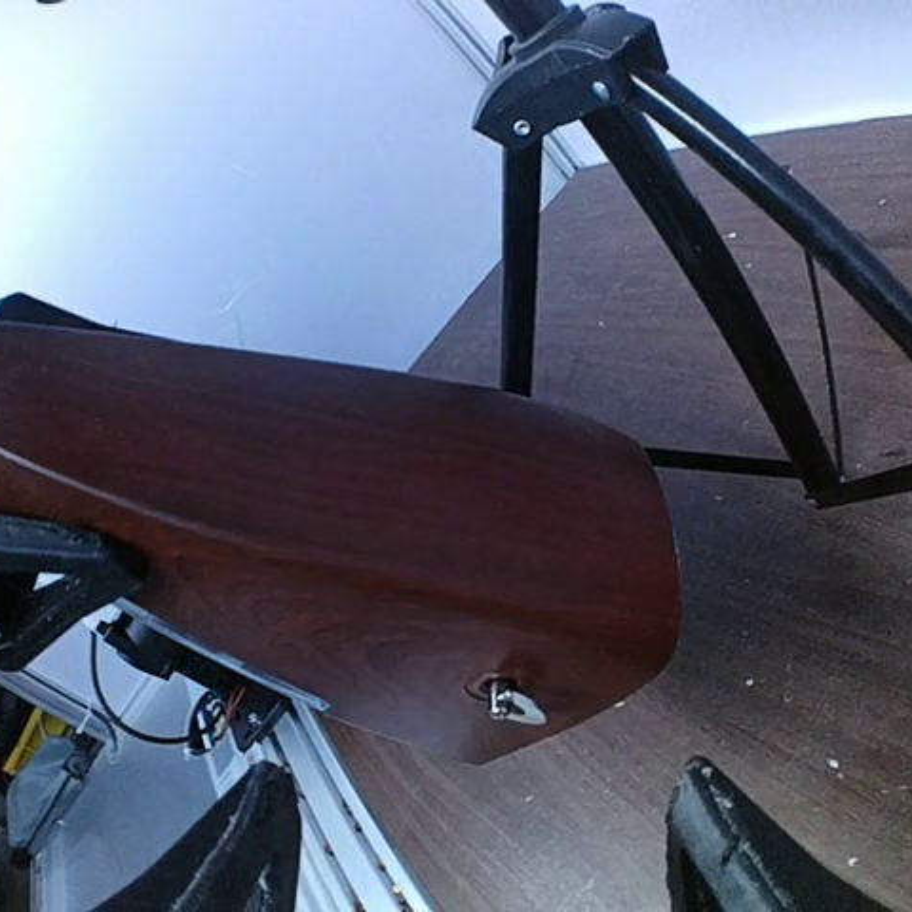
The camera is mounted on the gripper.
Question: How far left or right should I steer the arm to line up with the small metal catch near <513, 703>?
Answer: Roughly 1.0 centimeters right.

Question: how far till the fingertips are even with the small metal catch near <513, 703>
Answer: 5.9 centimeters from the fingertips.

